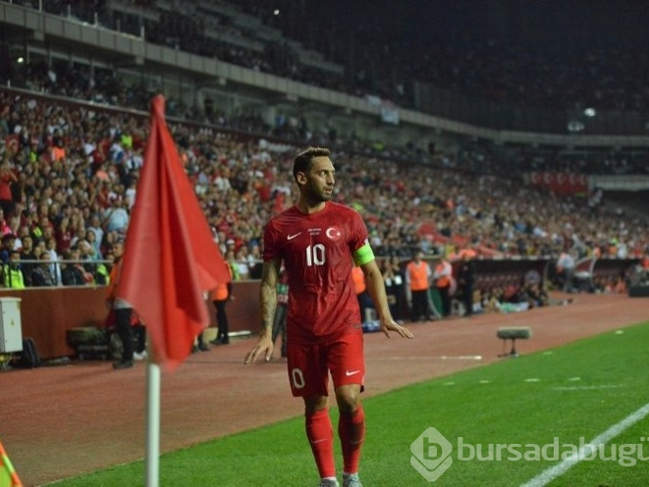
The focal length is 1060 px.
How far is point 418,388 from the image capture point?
13.5m

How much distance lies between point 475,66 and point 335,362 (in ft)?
232

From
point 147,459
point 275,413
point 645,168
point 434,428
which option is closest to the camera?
point 147,459

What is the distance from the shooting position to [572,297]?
126ft

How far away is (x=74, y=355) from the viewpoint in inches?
766

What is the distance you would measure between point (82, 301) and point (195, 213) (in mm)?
15803

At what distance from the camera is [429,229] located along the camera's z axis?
42270 millimetres

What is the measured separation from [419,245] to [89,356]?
15.6m

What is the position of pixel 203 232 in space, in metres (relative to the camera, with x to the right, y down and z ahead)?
(-0.52, -0.05, 4.55)

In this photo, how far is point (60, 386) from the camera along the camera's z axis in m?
15.2

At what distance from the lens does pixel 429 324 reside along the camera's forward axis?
2708 centimetres

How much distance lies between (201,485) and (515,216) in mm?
48369

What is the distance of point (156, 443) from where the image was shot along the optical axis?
4227 mm

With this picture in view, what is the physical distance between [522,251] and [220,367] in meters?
26.3

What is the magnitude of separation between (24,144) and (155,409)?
20175mm

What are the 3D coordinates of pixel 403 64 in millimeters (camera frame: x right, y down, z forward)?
(4916, -11217, 66187)

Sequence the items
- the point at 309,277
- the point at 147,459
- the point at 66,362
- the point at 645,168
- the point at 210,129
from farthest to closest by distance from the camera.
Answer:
1. the point at 645,168
2. the point at 210,129
3. the point at 66,362
4. the point at 309,277
5. the point at 147,459

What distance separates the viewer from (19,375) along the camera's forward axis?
16.9 meters

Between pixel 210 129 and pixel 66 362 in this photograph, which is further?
pixel 210 129

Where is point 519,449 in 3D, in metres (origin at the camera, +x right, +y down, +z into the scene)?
(1.52, 1.60, 8.25)

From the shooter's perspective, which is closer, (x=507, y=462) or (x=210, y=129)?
(x=507, y=462)

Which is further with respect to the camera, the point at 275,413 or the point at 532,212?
the point at 532,212

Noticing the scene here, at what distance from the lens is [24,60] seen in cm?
3152
